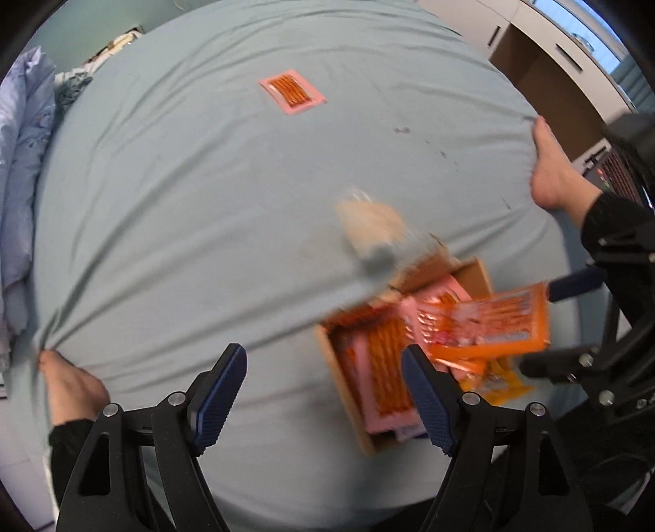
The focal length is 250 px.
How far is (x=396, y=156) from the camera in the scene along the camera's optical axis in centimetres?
29.4

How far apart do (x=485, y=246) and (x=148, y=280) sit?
0.432 metres

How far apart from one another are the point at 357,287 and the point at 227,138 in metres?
0.261

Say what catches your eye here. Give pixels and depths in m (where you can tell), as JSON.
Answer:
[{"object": "purple quilt", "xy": [20, 163]}, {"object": "cardboard box", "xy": [342, 382]}, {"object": "cabinet", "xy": [544, 77]}, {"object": "orange snack pack", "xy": [495, 323]}, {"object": "pink snack pack", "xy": [293, 91], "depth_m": 0.303}, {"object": "crumpled clear wrapper", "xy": [370, 223]}]

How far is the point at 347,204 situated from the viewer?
0.920 ft

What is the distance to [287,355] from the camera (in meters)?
0.253

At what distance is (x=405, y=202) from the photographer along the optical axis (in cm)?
28.4

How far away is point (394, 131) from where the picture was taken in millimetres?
299

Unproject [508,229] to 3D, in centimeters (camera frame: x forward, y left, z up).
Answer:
(28.6, -26.2, 6.8)

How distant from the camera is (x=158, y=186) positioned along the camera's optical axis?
0.275m

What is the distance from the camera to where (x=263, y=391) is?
0.807 feet

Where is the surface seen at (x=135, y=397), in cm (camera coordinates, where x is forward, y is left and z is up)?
(23.4, 24.8, -15.7)

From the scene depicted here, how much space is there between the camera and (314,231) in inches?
10.79

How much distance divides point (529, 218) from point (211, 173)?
1.540ft

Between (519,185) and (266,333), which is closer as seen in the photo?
(266,333)

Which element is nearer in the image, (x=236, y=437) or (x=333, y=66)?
(x=236, y=437)

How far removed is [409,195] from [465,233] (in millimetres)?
87
